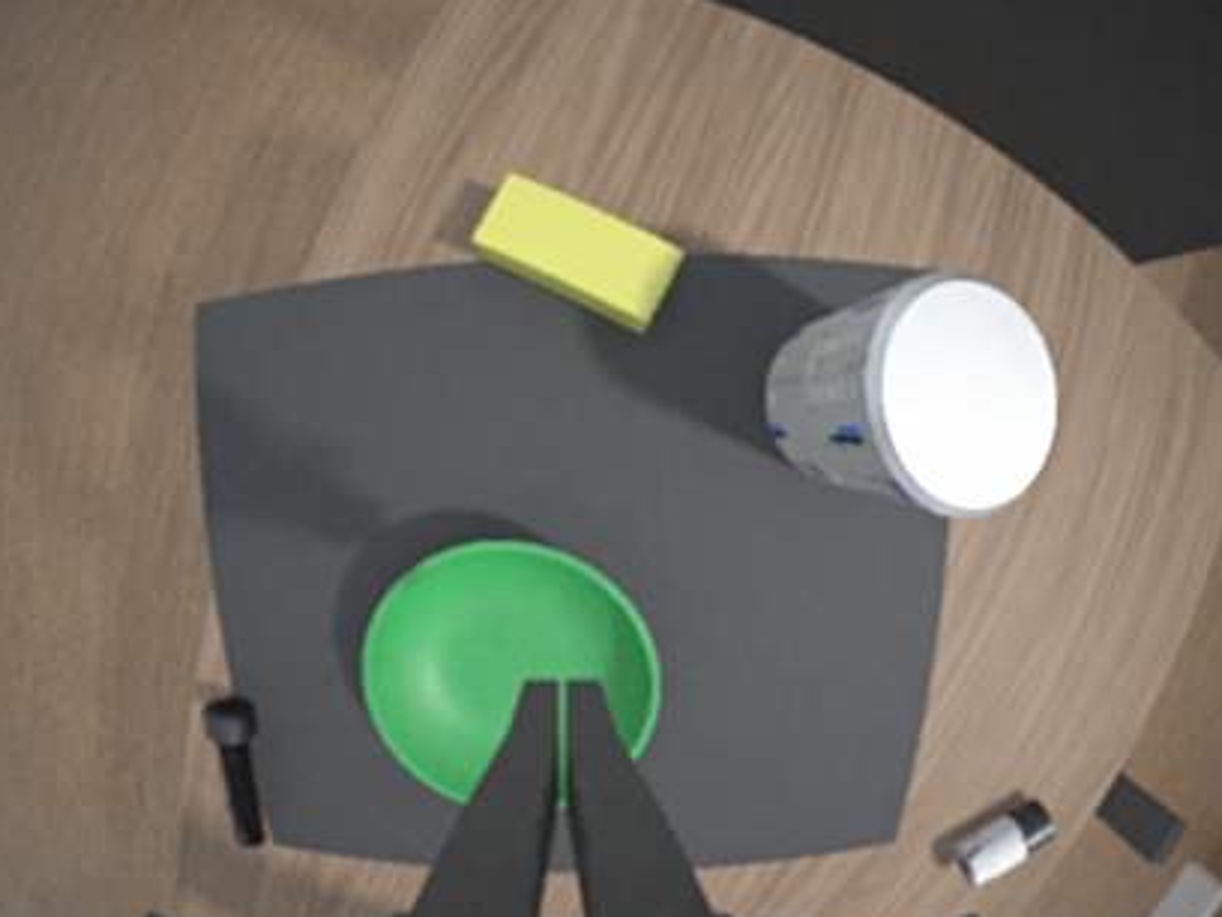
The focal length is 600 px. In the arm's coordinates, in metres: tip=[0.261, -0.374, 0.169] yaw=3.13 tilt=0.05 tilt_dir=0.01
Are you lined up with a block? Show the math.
Block: pixel (576, 250)
Going straight down, the gripper lands at: (575, 599)
Error right in the image ≈ 0.001 m
Error up in the image ≈ 0.145 m
Image right, in the arm's axes = (cos(yaw), sin(yaw)) = (cos(3.13), sin(3.13)) = (-1.000, 0.012)
Image up, in the arm's axes = (-sin(yaw), cos(yaw)) = (-0.012, -1.000)
Move = error right · image right + error up · image up = 0.001 · (-1.000, 0.012) + 0.145 · (-0.012, -1.000) = (-0.003, -0.145) m
Target = tip + move = (0.261, -0.374) + (-0.003, -0.145) = (0.258, -0.519) m
Length of the move = √((-0.003)² + (-0.145)²) = 0.145 m
Lined up (within 0.02 m)? 0.145 ≥ 0.02, so no
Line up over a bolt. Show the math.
Bolt: pixel (238, 762)
Going straight down, the gripper lands at: (575, 599)
Error right in the image ≈ -0.179 m
Error up in the image ≈ -0.096 m
Image right, in the arm's axes = (cos(yaw), sin(yaw)) = (cos(3.13), sin(3.13)) = (-1.000, 0.012)
Image up, in the arm's axes = (-sin(yaw), cos(yaw)) = (-0.012, -1.000)
Move = error right · image right + error up · image up = -0.179 · (-1.000, 0.012) + (-0.096) · (-0.012, -1.000) = (0.180, 0.094) m
Target = tip + move = (0.261, -0.374) + (0.180, 0.094) = (0.441, -0.280) m
Length of the move = √(0.180² + 0.094²) = 0.203 m
Already lined up (within 0.02 m)? 0.203 ≥ 0.02, so no
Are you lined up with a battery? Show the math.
Battery: pixel (1004, 843)
Going straight down, the gripper lands at: (575, 599)
Error right in the image ≈ 0.261 m
Error up in the image ≈ -0.156 m
Image right, in the arm's axes = (cos(yaw), sin(yaw)) = (cos(3.13), sin(3.13)) = (-1.000, 0.012)
Image up, in the arm's axes = (-sin(yaw), cos(yaw)) = (-0.012, -1.000)
Move = error right · image right + error up · image up = 0.261 · (-1.000, 0.012) + (-0.156) · (-0.012, -1.000) = (-0.259, 0.159) m
Target = tip + move = (0.261, -0.374) + (-0.259, 0.159) = (0.002, -0.215) m
Length of the move = √((-0.259)² + 0.159²) = 0.304 m
Lined up (within 0.02 m)? 0.304 ≥ 0.02, so no
